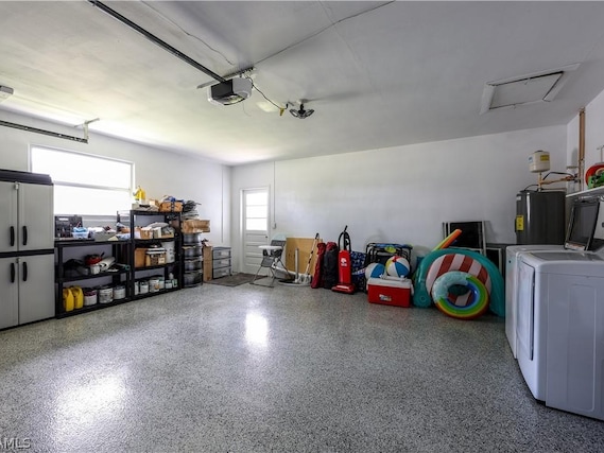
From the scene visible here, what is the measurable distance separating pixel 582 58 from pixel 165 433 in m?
4.30

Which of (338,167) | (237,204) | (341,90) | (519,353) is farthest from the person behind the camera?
(237,204)

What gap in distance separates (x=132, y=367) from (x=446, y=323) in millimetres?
3534

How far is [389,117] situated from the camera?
12.6ft

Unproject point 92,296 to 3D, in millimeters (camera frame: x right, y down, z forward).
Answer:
(-3092, 1033, 4009)

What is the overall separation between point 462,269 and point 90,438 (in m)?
4.38

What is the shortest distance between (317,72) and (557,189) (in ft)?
13.7

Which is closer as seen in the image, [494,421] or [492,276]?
[494,421]

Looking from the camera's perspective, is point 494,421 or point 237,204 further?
point 237,204

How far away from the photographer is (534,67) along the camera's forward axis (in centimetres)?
259

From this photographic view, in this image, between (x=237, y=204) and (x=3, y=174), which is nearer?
(x=3, y=174)

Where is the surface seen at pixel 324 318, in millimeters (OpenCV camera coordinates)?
(292, 1233, 3714)

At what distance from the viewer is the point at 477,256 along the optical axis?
4.05 m

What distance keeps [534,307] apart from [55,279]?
5227 millimetres

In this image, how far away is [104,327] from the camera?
335 cm

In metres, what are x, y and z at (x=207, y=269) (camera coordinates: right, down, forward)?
(-2.08, 0.95, 6.02)

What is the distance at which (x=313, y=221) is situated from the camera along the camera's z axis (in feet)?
20.3

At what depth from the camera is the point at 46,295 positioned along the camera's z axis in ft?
11.6

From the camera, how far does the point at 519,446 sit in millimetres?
1618

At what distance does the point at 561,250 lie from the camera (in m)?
2.44

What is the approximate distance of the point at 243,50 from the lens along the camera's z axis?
2273 millimetres

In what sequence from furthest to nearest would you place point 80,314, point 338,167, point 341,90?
point 338,167 > point 80,314 > point 341,90

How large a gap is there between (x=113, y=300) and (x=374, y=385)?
406 centimetres
